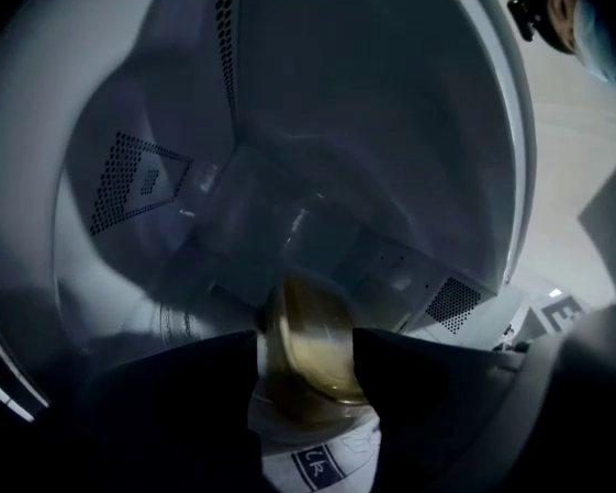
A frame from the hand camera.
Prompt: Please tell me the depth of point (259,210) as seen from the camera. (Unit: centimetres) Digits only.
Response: 26.6

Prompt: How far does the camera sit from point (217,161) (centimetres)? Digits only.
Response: 19.0

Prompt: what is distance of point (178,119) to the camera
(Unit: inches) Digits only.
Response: 2.7

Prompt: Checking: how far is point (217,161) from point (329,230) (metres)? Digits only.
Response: 0.223

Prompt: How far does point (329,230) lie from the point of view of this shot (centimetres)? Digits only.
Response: 32.0

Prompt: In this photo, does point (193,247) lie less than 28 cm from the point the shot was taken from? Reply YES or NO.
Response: YES

